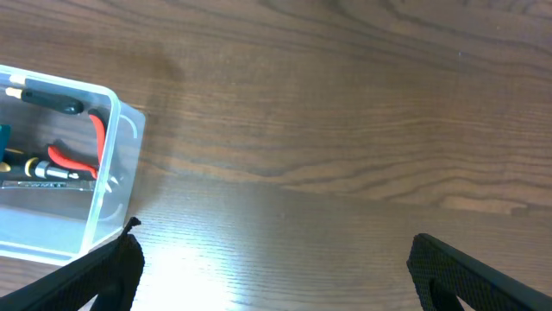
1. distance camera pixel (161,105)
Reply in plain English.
It's 38.2 centimetres away.
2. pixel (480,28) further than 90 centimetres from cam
No.
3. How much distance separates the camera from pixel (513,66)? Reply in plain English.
Estimated at 38.8 centimetres.
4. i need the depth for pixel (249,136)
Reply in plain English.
It's 38.2 centimetres away.
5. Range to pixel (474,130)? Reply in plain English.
Approximately 38.5 centimetres.
